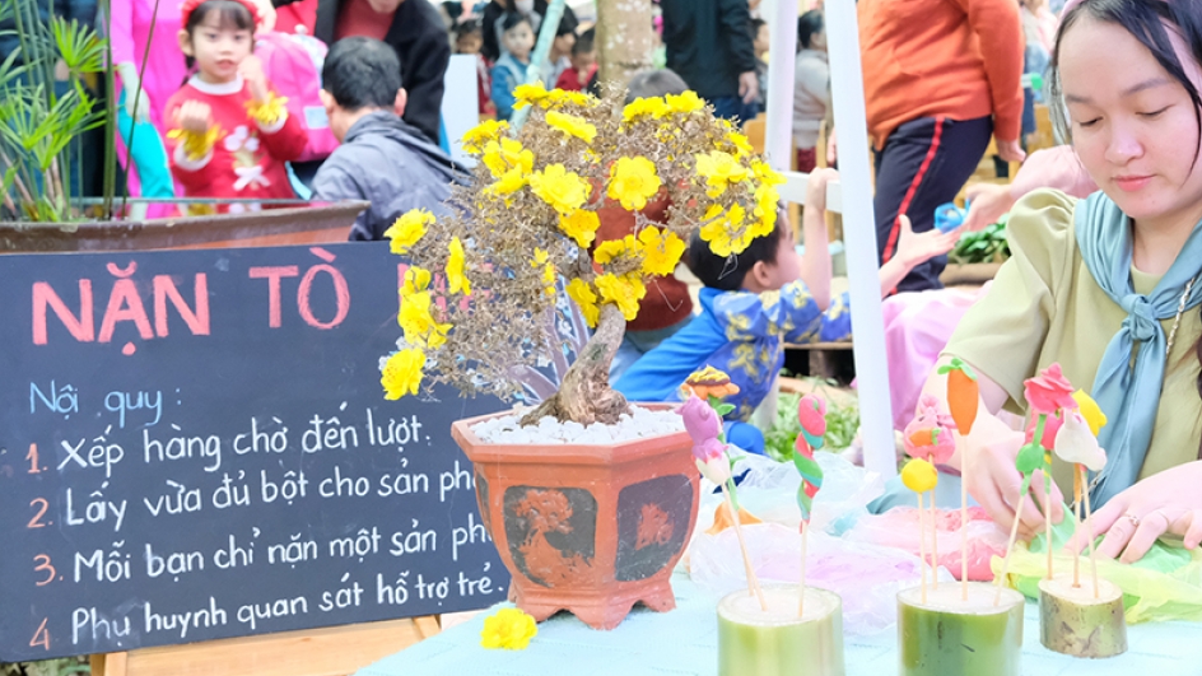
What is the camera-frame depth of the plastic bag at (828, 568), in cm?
110.8
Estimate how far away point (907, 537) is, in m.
1.220
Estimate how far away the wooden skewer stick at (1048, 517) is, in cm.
98.3
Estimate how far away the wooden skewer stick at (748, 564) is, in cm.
92.9
